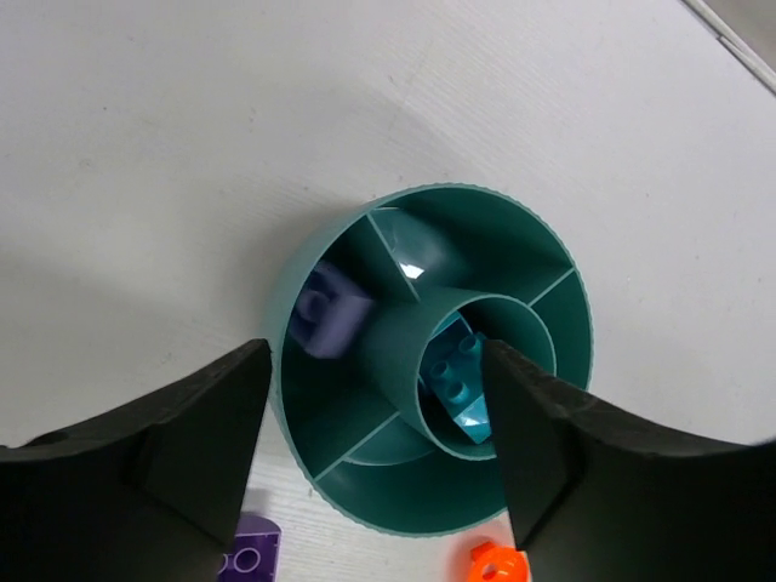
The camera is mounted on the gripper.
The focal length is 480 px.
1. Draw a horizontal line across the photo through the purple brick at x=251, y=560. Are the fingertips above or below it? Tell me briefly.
The fingertips appear above the purple brick at x=251, y=560 in the photo.
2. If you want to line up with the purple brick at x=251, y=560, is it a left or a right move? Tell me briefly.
For alignment with the purple brick at x=251, y=560, the direction of travel is left.
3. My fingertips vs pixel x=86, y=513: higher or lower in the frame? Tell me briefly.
In the frame, the fingertips appear higher than pixel x=86, y=513.
